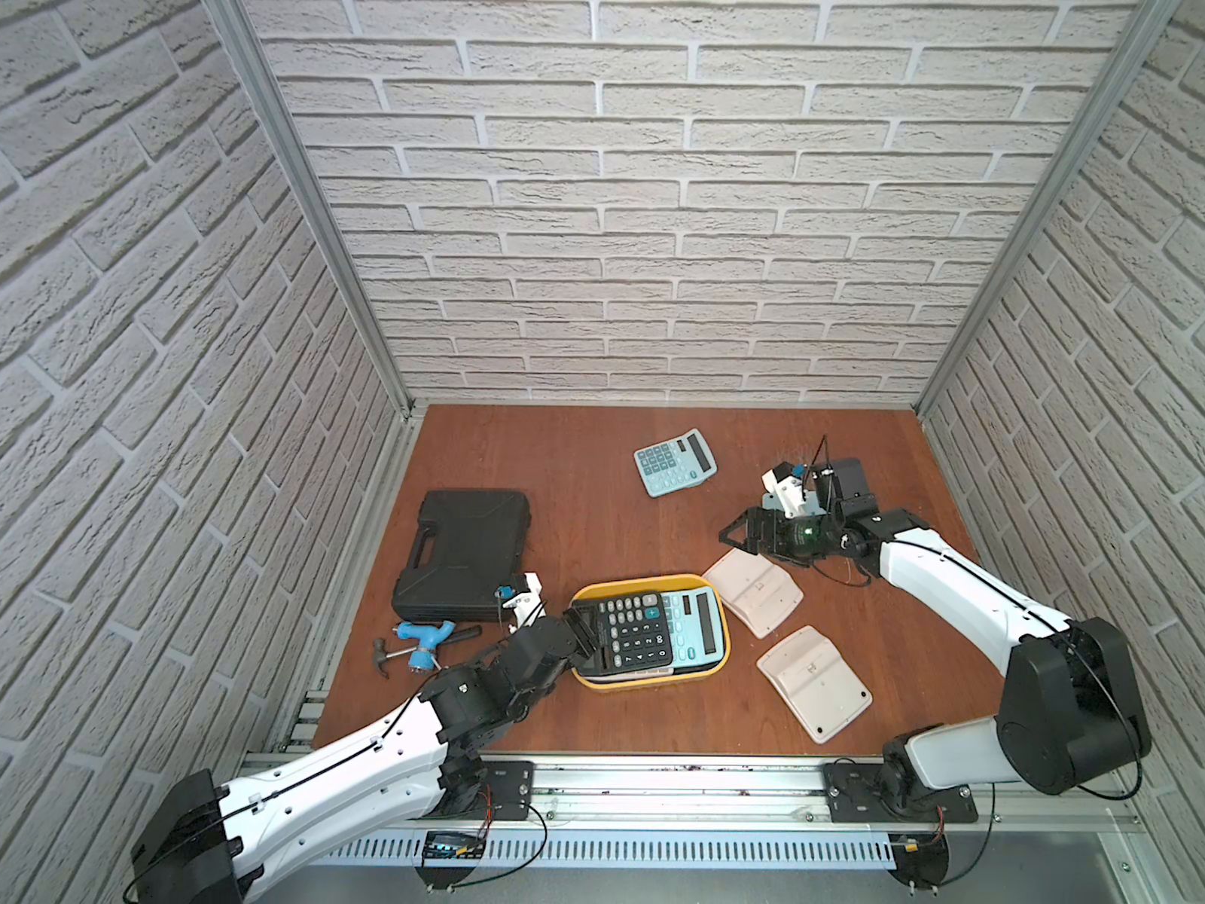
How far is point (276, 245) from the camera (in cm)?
82.8
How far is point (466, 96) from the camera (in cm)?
79.5
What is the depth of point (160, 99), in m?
0.617
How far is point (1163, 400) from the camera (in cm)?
69.4
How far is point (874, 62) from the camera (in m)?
0.762
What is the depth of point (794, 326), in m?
1.114
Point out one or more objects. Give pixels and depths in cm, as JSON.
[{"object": "black tool case", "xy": [468, 543], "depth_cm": 94.5}]
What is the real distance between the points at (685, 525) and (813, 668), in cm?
33.1
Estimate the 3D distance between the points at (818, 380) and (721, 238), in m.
0.421
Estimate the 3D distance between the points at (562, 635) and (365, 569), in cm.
54.7
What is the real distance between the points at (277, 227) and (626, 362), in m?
0.648
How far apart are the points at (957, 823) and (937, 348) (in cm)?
85.7
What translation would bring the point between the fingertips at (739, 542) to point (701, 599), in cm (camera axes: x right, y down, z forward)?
-5.9, 9.3, 1.1
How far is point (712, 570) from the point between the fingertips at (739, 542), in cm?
12.8
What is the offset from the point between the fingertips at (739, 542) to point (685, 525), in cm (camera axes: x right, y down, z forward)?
-7.0, -0.4, 17.7
